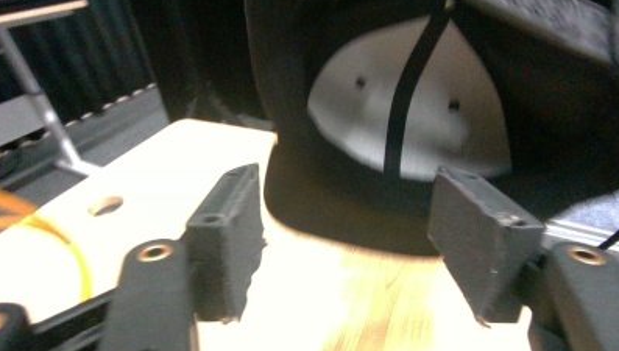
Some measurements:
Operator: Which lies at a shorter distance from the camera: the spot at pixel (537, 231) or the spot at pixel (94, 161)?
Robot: Going with the spot at pixel (537, 231).
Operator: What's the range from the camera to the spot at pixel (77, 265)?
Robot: Estimated at 0.38 m.
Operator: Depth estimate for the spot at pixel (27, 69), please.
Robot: Depth: 1.43 m.
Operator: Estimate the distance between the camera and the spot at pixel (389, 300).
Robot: 0.32 m, roughly.
